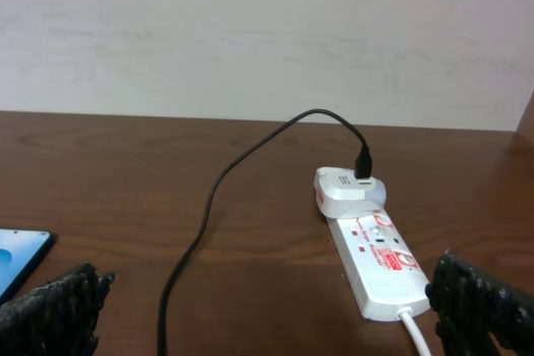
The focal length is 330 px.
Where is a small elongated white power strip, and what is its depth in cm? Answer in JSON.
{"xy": [387, 278], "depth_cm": 28.1}
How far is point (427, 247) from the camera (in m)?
0.354
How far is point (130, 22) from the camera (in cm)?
52.6
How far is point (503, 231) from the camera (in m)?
0.386
